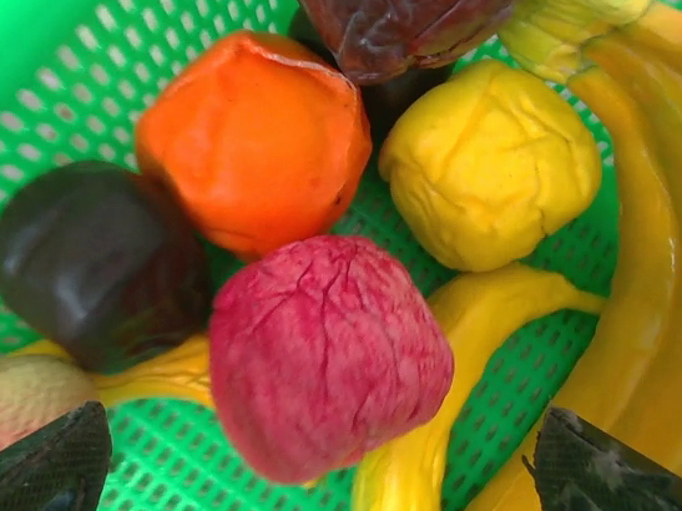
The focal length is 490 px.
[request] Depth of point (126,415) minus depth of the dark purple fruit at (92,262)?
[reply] I'd say 5.4 centimetres.
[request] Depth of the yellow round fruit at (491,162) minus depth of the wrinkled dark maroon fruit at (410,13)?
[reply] I'd say 3.7 centimetres.
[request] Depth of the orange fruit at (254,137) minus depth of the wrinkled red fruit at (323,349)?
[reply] I'd say 2.5 centimetres.
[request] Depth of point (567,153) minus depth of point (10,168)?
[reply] I'd say 2.5 centimetres.
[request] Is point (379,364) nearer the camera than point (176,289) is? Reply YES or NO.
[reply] YES
